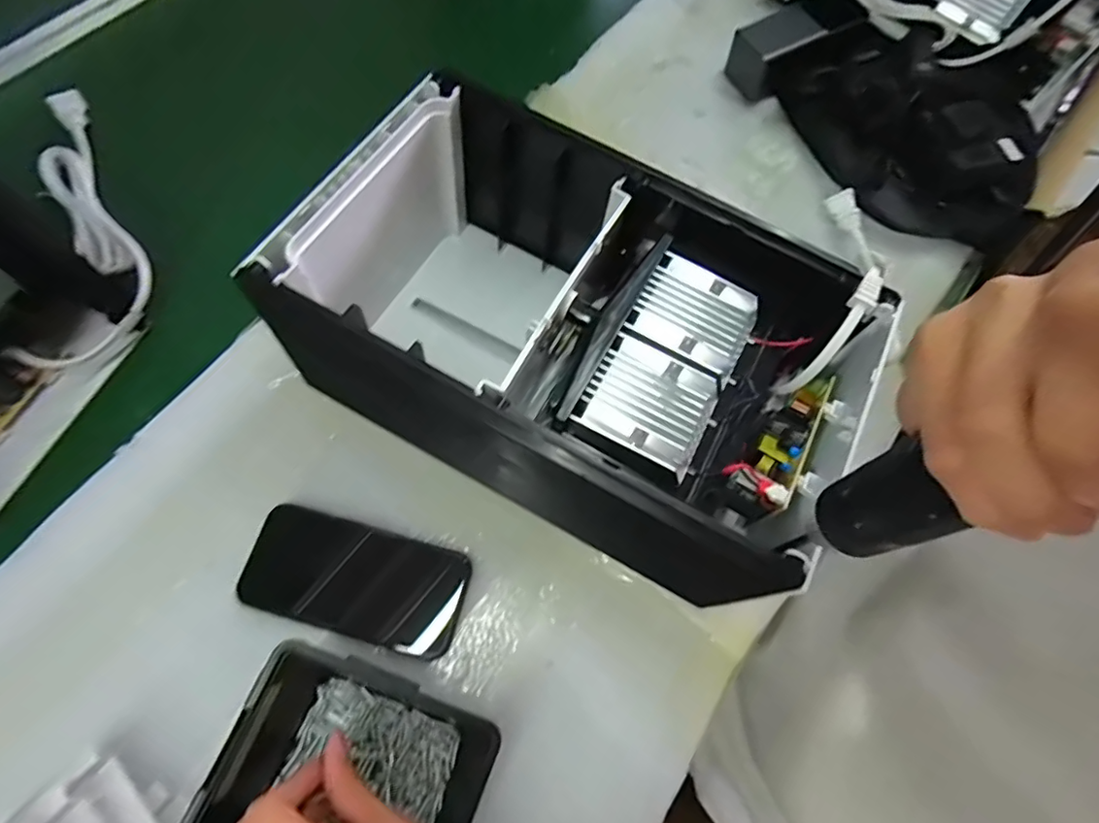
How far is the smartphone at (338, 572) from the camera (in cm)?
39.1
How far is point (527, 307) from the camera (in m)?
0.32
